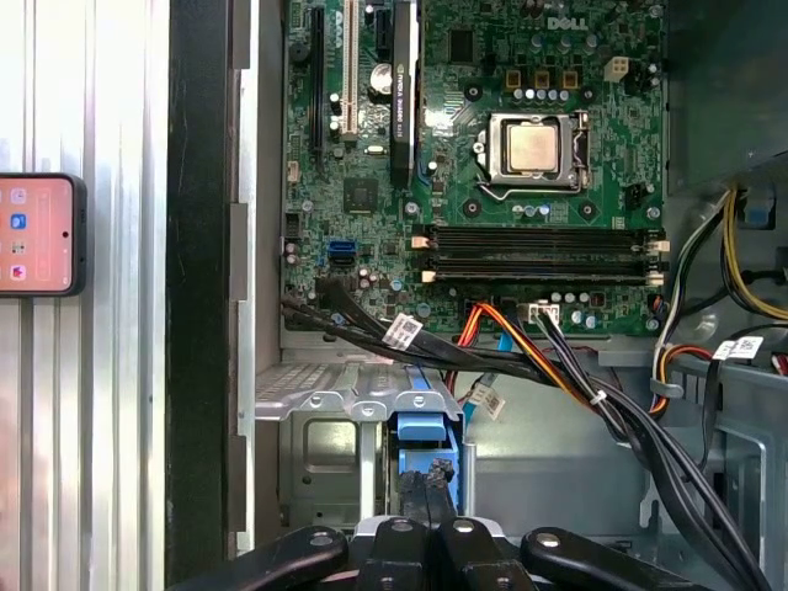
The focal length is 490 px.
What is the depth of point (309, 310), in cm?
27.2
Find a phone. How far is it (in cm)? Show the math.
Location: (37, 234)
Edge pixels: (43, 172), (43, 296)
Apparent size = 296 - 172 = 124 px
Real size: about 7.9 cm
Depth = focal length * real size / apparent size = 490 * 7.9 / 124 = 31.2 cm
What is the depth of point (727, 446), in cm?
31.9
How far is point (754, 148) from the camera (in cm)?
25.0
